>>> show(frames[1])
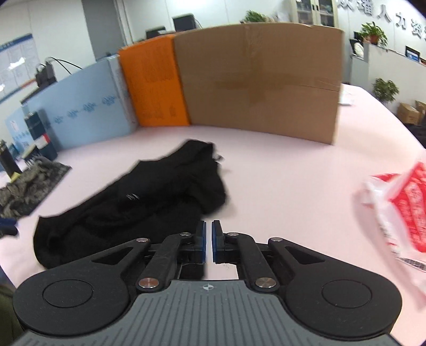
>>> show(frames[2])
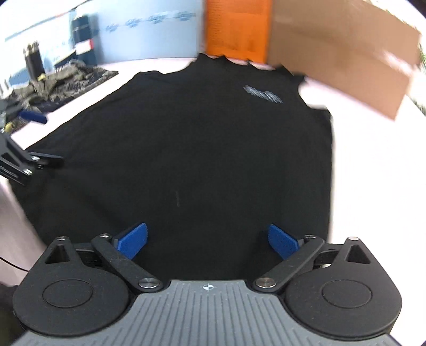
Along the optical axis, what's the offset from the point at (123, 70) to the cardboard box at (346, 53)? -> Approximately -167 mm
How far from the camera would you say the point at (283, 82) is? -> Approximately 389 mm
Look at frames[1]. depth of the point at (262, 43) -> Approximately 355 mm
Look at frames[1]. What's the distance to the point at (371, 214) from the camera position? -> Approximately 252 mm
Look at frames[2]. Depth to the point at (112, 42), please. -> Approximately 524 mm
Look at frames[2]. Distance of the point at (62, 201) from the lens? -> Approximately 163 mm
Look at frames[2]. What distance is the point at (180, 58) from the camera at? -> Approximately 543 mm
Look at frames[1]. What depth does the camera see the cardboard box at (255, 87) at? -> Approximately 442 mm
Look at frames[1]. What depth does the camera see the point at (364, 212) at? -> Approximately 259 mm
